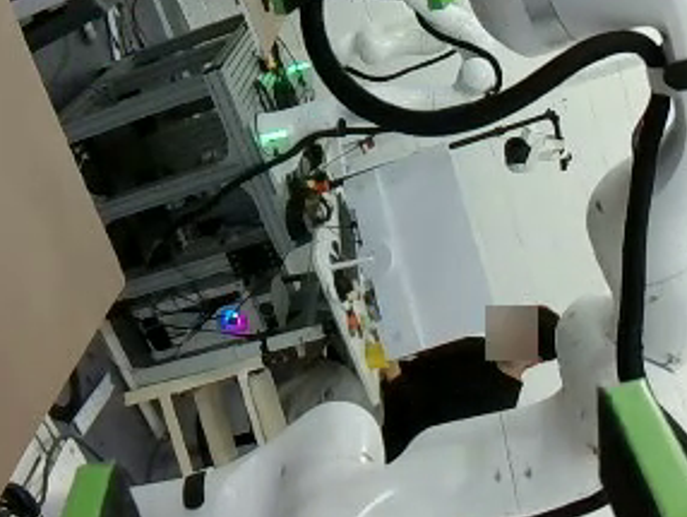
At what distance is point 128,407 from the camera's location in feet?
8.92

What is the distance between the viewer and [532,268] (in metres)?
4.05

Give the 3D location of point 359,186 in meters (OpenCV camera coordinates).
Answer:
(0.043, -0.194, 2.345)

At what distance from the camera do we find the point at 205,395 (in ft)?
9.27

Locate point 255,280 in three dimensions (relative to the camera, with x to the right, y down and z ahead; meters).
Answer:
(-0.267, 0.067, 2.651)

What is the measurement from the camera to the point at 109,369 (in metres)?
2.66

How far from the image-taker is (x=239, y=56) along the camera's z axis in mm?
2412

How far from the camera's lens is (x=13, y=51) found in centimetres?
87.2

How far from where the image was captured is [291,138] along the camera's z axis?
2.40 m

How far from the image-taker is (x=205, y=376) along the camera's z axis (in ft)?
8.68

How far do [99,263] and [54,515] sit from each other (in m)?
0.29

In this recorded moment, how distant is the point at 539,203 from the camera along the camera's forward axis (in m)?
3.91

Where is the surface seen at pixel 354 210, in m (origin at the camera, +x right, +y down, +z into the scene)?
(0.030, -0.130, 2.371)
